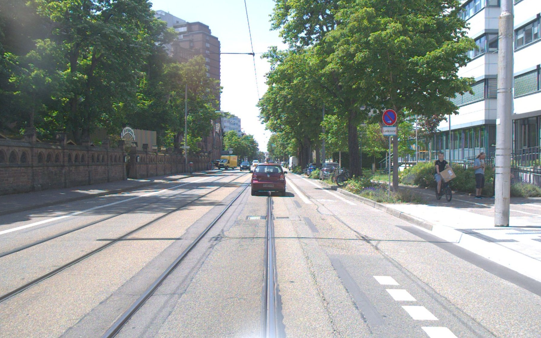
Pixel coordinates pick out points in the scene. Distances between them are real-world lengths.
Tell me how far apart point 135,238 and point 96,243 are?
0.82 metres

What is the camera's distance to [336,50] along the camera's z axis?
64.0 ft

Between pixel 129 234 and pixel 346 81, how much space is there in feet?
47.8

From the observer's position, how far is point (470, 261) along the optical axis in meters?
7.91

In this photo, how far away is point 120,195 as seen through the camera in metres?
23.6

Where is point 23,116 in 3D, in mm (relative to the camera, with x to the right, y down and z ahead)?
(-16356, -3346, 32564)

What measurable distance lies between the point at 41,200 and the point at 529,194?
1964 centimetres

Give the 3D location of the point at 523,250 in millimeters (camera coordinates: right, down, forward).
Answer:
(4147, 1276, 7888)

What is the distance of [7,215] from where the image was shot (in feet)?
51.4

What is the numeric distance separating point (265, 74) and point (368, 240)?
21.3m

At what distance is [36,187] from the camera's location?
22.9m

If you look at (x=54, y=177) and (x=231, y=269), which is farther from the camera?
(x=54, y=177)

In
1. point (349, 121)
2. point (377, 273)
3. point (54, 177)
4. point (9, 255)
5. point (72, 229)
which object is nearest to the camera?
point (377, 273)

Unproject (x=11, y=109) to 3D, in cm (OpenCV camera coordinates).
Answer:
(-1630, -357, 3092)

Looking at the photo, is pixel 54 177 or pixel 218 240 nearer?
pixel 218 240

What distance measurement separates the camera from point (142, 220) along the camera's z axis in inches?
509

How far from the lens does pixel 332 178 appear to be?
1327 inches

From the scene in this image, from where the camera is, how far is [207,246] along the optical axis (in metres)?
8.88

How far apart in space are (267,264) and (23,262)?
3.86 m

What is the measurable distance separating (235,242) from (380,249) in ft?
8.93

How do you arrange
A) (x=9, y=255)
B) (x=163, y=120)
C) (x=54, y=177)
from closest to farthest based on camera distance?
(x=9, y=255) < (x=54, y=177) < (x=163, y=120)

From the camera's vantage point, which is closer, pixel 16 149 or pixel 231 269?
pixel 231 269

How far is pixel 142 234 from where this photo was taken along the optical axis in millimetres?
10386
